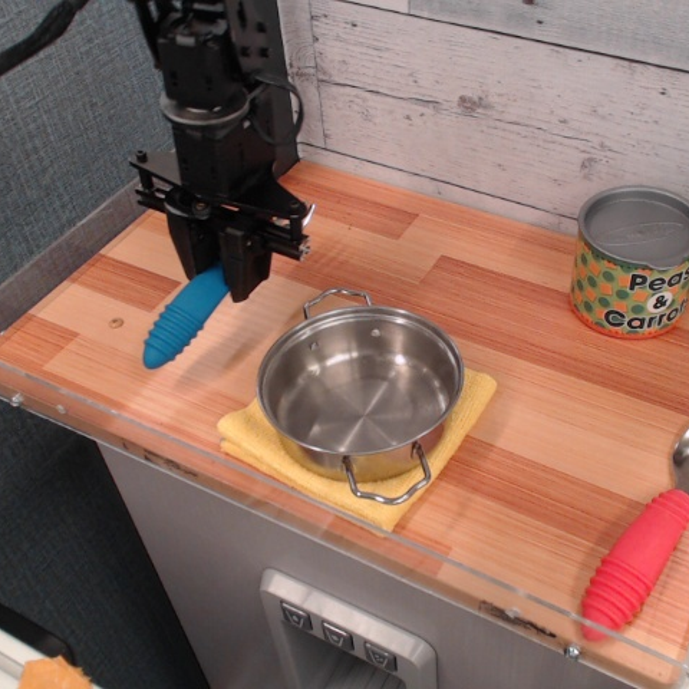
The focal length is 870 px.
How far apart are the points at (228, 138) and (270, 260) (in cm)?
8.1
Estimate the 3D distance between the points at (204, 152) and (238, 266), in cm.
6.3
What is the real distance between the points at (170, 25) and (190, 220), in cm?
10.0
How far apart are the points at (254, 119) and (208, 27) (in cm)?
5.1
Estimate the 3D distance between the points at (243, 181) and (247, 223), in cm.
2.1
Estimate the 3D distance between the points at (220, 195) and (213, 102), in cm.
4.9
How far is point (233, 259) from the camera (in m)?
0.45
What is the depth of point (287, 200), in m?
0.43
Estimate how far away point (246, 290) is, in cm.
46.2
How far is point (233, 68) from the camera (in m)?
0.39
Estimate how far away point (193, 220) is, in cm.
45.3
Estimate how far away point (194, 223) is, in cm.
45.5
